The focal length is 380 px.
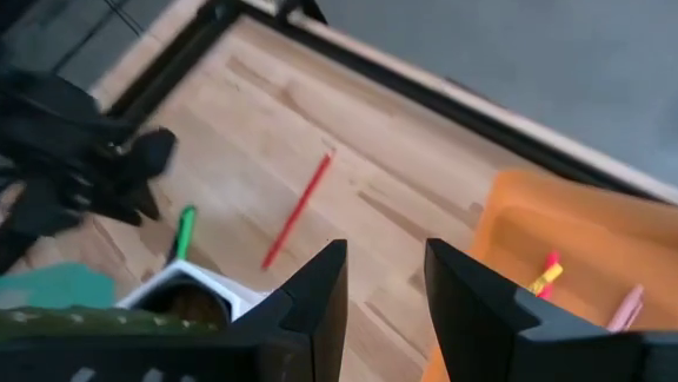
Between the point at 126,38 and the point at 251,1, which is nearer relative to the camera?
the point at 251,1

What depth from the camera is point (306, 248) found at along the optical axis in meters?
0.463

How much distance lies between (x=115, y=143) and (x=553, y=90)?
1418 millimetres

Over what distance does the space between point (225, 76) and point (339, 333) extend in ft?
2.036

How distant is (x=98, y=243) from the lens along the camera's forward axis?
58.6 centimetres

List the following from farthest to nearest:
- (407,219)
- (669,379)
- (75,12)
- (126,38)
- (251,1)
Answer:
(75,12) > (126,38) > (251,1) > (407,219) > (669,379)

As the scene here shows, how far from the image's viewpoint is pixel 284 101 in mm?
568

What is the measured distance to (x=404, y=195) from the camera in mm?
446

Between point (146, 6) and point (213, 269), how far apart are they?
8.578 feet

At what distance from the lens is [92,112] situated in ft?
1.116

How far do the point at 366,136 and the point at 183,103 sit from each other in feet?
1.117

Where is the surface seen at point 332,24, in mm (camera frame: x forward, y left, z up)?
(1842, 29, 808)

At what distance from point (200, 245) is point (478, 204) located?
1.179 feet

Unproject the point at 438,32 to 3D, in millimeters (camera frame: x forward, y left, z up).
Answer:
(1616, -430, 682)

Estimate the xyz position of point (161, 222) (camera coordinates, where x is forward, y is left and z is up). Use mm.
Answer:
(559, 255, -45)

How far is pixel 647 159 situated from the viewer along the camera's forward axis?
45.43 inches

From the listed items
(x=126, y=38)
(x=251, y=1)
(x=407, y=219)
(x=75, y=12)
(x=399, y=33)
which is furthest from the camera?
(x=75, y=12)

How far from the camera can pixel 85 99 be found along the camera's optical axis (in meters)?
0.333

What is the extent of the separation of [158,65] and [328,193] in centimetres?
43.1

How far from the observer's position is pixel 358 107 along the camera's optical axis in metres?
0.517

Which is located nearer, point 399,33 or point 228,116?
point 228,116

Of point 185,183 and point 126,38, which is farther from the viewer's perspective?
point 126,38

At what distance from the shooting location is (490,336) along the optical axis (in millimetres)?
65
